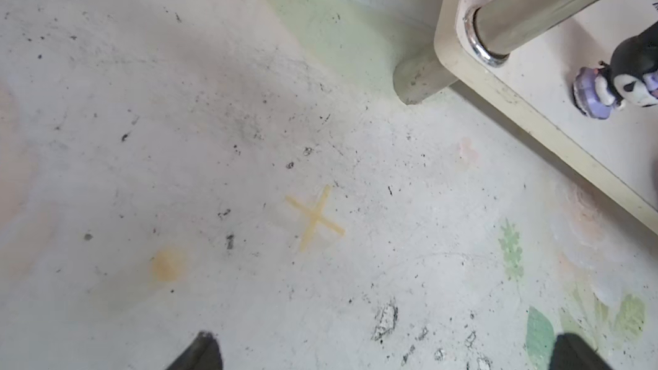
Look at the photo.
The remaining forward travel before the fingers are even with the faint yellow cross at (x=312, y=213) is 98 mm.
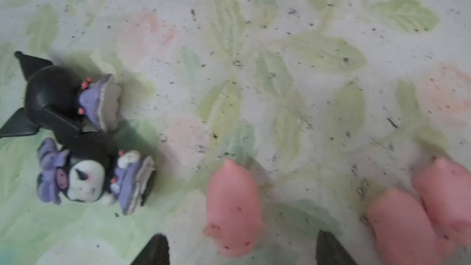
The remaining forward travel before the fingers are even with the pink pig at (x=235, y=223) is 36 mm.
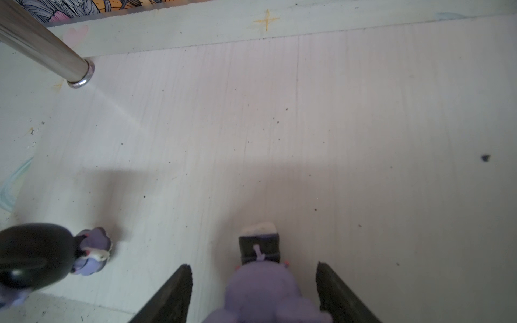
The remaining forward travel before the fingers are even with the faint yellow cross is 240 mm.
